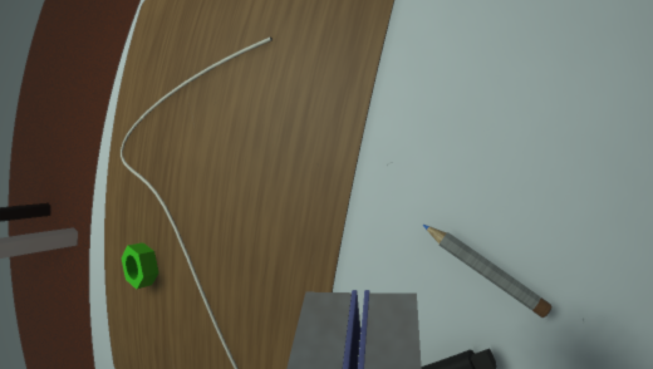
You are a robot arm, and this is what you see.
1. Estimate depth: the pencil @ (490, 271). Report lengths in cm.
About 18.6 cm.
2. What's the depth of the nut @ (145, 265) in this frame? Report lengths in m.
About 0.327 m.
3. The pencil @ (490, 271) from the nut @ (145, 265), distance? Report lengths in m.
About 0.307 m.
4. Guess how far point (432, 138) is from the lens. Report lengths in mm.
About 212 mm.
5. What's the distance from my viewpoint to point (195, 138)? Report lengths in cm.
About 30.9 cm.
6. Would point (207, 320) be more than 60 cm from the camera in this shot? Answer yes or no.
No.
